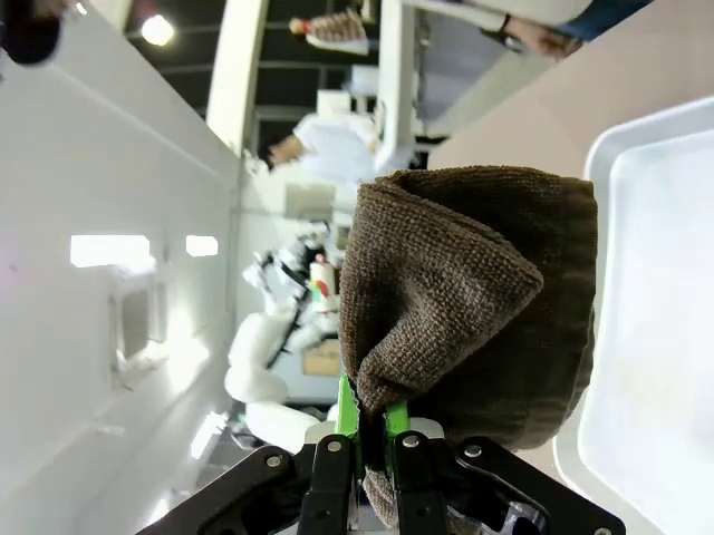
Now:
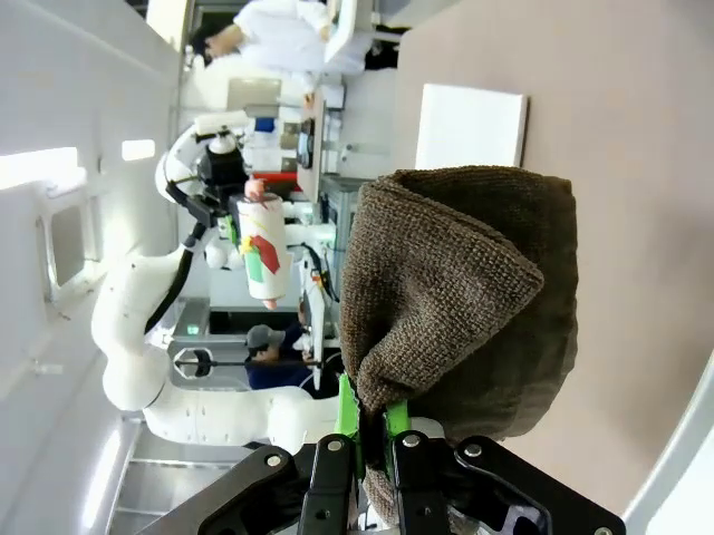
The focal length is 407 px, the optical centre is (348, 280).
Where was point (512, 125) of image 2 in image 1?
hidden
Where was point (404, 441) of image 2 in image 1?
on the gripper
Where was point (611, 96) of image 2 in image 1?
hidden
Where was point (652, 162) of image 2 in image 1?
hidden
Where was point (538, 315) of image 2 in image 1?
moved
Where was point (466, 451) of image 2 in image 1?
on the gripper
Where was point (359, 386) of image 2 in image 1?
on the gripper
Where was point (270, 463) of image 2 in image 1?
on the gripper
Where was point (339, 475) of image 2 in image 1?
on the gripper
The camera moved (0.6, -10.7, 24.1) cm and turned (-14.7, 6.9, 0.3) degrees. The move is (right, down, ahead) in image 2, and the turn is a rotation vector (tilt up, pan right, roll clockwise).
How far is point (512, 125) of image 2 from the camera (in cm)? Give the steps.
Match in image 1: hidden, so can't triangulate
Estimated depth ≈ 42.4 cm
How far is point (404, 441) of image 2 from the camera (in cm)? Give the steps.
Match in image 1: it moves with the camera, so can't triangulate
Estimated depth ≈ 10.0 cm
